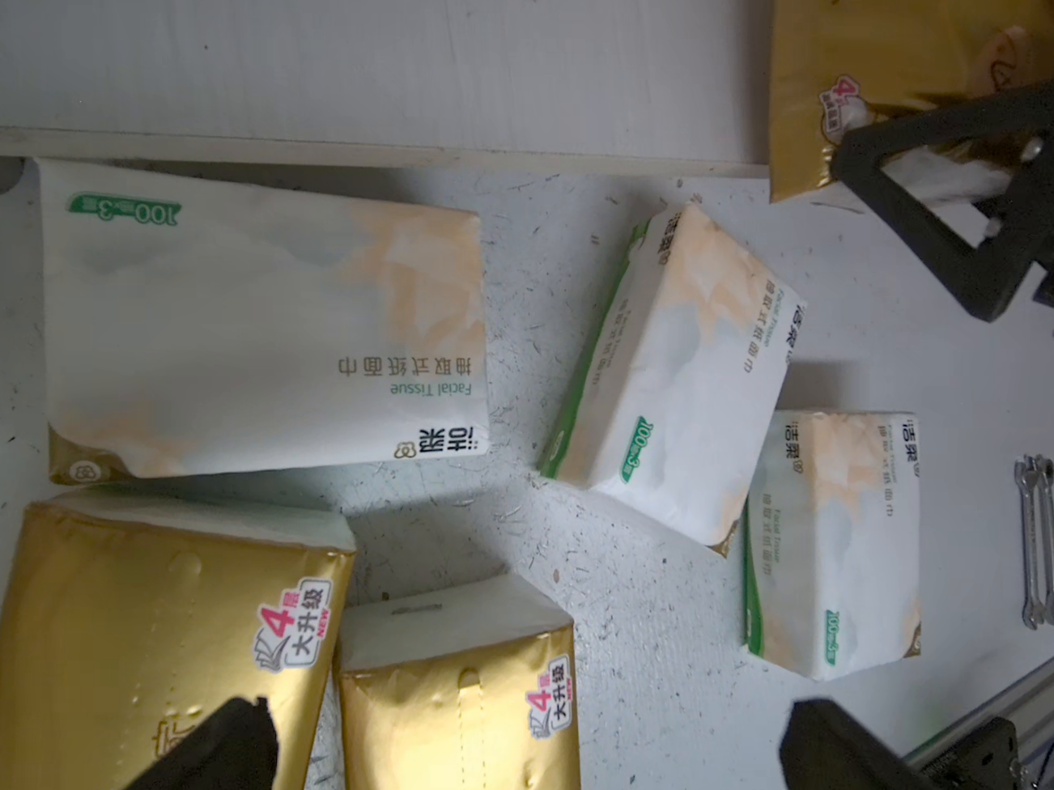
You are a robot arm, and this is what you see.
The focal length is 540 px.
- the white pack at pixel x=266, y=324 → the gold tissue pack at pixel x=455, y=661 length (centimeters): 11.9
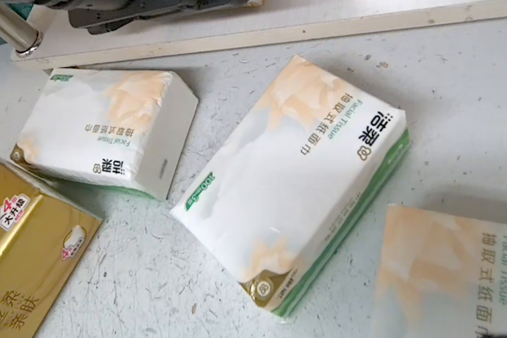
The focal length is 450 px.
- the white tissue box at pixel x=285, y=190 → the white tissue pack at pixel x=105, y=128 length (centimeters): 16.1
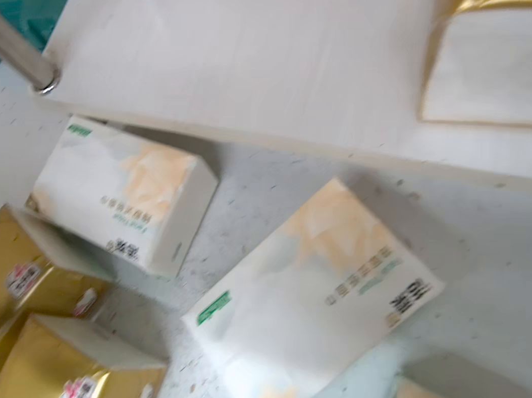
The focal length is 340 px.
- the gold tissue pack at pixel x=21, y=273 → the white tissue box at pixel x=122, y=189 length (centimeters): 9.1
